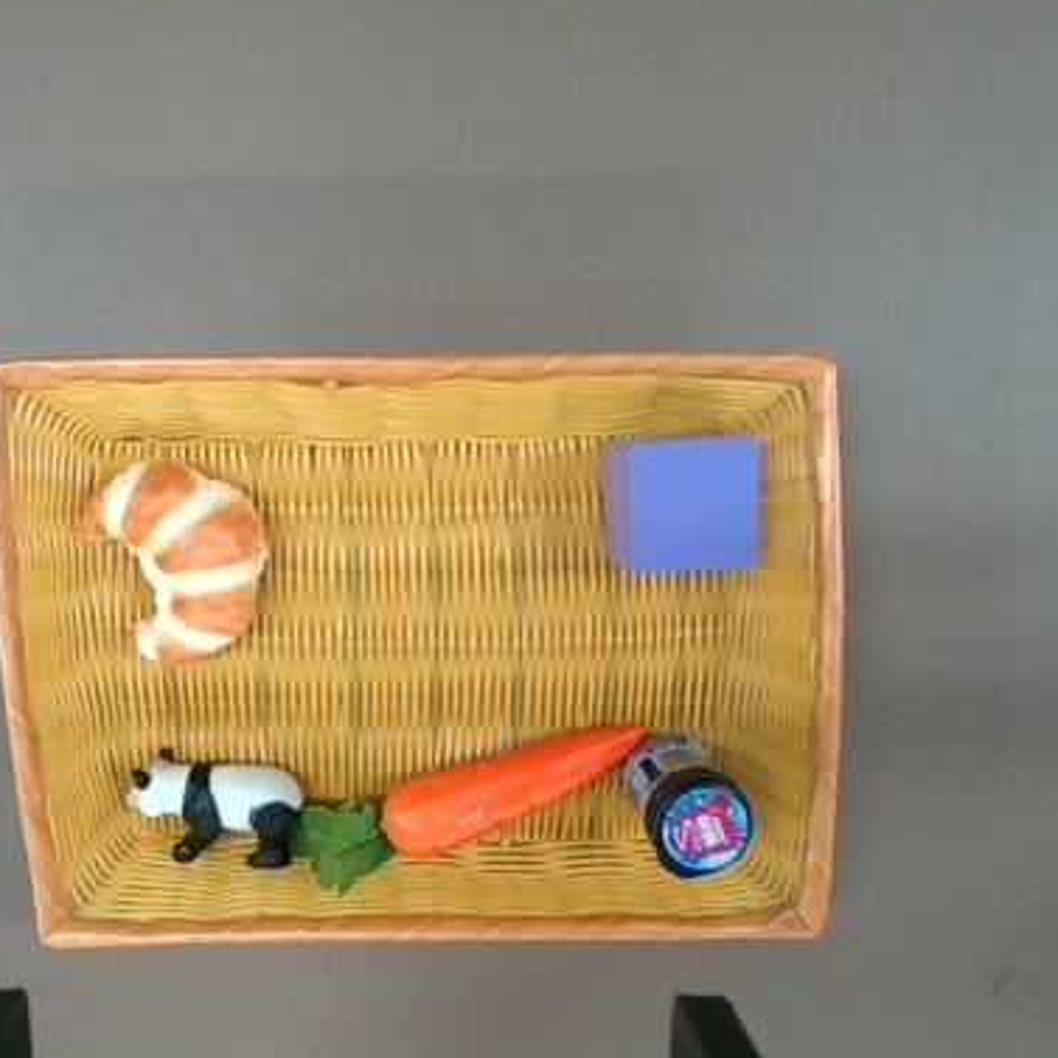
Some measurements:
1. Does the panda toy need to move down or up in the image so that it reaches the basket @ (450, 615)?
up
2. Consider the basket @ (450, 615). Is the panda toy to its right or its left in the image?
left
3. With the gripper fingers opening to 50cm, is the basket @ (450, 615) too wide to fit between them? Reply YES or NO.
NO
